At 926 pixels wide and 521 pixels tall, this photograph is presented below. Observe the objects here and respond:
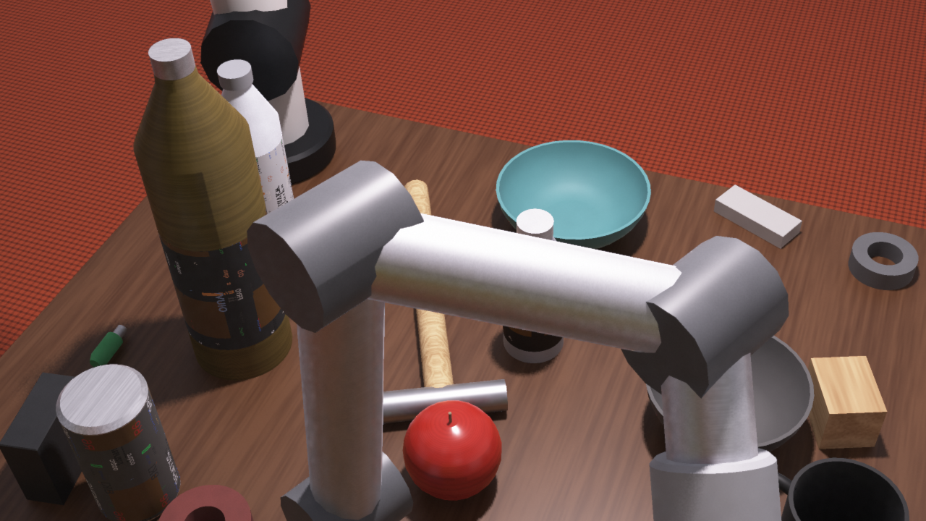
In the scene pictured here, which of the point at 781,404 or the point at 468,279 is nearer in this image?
the point at 468,279

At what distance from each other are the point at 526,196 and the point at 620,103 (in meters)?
1.511

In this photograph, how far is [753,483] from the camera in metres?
0.537

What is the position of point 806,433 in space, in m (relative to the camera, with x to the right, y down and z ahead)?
(0.282, 0.142, 0.913)

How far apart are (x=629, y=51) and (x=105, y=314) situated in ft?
6.332

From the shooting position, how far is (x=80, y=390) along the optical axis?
32.00 inches

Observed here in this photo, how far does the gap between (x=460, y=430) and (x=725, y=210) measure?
0.410m

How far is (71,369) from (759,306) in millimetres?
669

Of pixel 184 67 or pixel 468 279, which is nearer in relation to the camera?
pixel 468 279

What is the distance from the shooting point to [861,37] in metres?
2.738

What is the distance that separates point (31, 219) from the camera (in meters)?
2.346

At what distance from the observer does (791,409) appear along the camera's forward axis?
35.41 inches

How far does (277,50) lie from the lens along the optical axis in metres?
1.059

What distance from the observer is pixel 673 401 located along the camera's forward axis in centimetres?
55.4

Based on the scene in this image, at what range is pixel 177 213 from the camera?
0.843 meters

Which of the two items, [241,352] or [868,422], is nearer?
[868,422]

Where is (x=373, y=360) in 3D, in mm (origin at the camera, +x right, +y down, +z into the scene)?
(-47, 53, 591)
